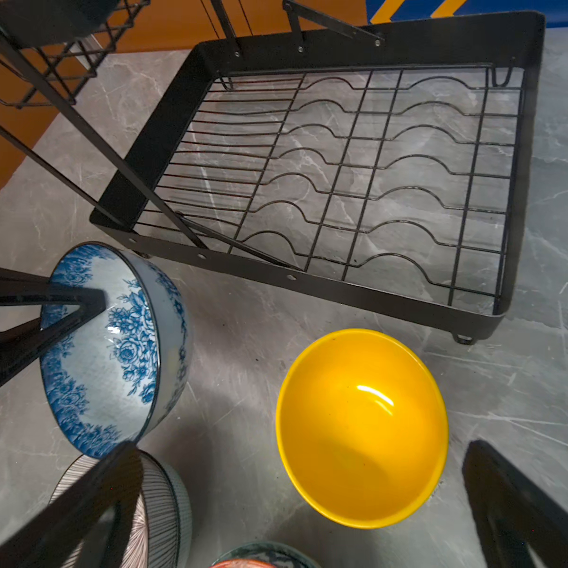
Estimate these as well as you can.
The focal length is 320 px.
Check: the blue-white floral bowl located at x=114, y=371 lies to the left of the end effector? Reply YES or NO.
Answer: YES
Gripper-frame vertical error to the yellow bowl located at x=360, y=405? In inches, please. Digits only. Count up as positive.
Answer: -4.4
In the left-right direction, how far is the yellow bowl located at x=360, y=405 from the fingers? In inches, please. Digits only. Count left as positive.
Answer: -1.8
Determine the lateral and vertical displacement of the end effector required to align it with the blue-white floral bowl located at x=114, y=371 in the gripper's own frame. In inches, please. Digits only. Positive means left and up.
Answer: [5.4, -3.0]
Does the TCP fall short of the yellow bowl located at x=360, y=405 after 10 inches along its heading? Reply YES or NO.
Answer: NO
